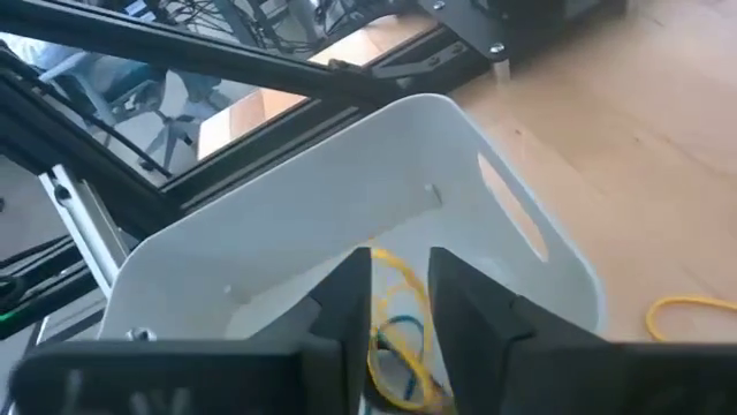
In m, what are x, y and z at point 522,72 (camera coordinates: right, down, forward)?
(0.118, -0.101, 0.282)

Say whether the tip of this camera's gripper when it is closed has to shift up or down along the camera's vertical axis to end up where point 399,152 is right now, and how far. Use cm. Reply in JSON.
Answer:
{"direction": "up", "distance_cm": 4.7}

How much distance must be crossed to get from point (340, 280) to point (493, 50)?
25.3cm

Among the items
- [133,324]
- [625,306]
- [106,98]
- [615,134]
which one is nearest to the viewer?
[625,306]

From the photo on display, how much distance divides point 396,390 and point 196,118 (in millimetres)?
1955

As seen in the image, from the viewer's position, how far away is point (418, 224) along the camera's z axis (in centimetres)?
23.6

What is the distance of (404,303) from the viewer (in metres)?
0.208

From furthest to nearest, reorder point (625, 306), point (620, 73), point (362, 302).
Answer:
point (620, 73) → point (625, 306) → point (362, 302)

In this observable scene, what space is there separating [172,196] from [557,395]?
0.336m

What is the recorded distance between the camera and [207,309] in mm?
230

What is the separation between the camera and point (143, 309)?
195 mm

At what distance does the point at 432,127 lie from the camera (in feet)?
0.621

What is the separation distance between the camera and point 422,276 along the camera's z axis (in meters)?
0.214

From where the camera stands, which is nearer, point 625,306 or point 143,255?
point 625,306

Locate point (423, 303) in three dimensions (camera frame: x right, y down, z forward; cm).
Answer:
(3.1, 5.3, 20.4)

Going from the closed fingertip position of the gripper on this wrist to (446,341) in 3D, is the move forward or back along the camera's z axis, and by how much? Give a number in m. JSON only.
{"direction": "back", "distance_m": 0.017}

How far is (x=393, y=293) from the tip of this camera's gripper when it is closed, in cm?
11.0

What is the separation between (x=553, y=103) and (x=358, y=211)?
0.151m

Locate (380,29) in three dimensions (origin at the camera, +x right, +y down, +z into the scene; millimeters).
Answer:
(16, -196, 416)

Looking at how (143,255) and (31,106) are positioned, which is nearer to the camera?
(143,255)

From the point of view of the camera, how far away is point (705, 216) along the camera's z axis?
17.3cm

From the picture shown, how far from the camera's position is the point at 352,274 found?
84 mm

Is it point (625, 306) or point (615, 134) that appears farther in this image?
point (615, 134)

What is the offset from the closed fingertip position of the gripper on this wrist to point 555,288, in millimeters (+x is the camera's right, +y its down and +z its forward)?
(60, 12, 30)

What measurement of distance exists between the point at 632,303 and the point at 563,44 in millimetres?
205

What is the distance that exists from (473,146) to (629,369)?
0.137 meters

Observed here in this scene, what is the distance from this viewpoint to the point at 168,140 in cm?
183.1
